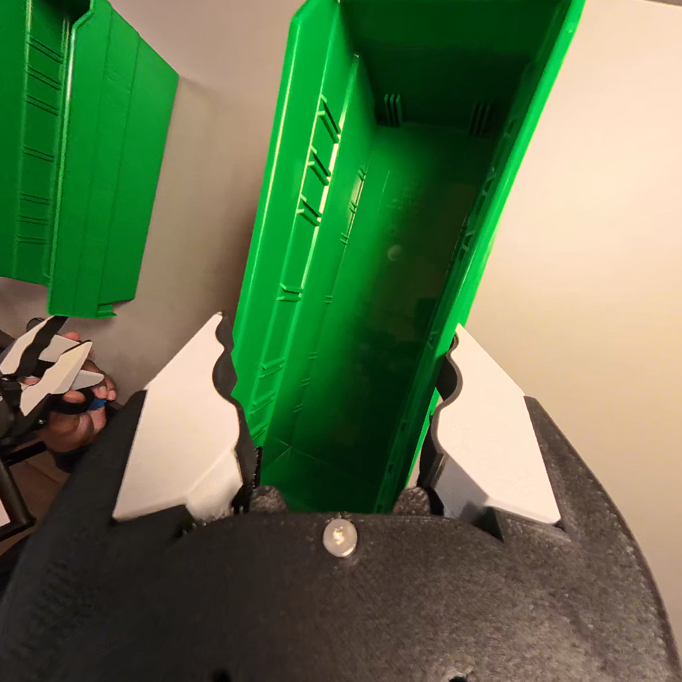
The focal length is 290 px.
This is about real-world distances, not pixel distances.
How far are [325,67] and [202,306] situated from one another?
291 millimetres

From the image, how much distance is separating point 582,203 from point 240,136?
32.7cm

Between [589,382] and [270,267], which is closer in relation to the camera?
[270,267]

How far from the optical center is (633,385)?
0.806 feet

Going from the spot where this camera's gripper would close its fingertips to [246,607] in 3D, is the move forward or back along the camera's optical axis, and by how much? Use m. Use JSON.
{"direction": "back", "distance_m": 0.110}

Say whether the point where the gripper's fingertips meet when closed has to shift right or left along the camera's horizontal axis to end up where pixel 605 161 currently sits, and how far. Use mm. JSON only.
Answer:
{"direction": "right", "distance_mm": 208}

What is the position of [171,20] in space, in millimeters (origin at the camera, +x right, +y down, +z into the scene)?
(-177, -334, 298)

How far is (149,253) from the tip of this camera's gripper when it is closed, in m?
0.34

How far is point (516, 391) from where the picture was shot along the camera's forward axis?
0.292 feet

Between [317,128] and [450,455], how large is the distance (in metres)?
0.16

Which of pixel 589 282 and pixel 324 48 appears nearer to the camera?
pixel 324 48

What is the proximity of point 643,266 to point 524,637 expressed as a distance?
0.998 feet

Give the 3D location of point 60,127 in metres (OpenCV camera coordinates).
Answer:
(-0.295, -0.224, 0.301)

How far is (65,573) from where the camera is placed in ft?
0.16

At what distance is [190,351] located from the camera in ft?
0.33

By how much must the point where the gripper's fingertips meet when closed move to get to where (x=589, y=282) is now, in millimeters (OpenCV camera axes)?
(211, -34, 88)

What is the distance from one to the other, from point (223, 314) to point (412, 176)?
15.1cm

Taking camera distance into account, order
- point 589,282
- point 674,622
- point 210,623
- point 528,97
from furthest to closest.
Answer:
point 674,622 > point 589,282 > point 528,97 > point 210,623

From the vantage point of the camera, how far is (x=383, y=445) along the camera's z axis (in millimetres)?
212

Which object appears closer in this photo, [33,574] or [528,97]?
[33,574]

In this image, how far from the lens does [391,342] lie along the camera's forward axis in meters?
0.20

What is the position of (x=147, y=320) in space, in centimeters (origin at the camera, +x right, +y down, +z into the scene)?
(-26.3, -2.7, 38.8)

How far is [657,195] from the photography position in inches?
8.59

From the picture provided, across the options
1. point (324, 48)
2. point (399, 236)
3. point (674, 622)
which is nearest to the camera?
point (324, 48)

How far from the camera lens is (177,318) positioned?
1.223 feet

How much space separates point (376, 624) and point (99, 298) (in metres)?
0.42

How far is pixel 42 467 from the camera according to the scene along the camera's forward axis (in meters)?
1.65
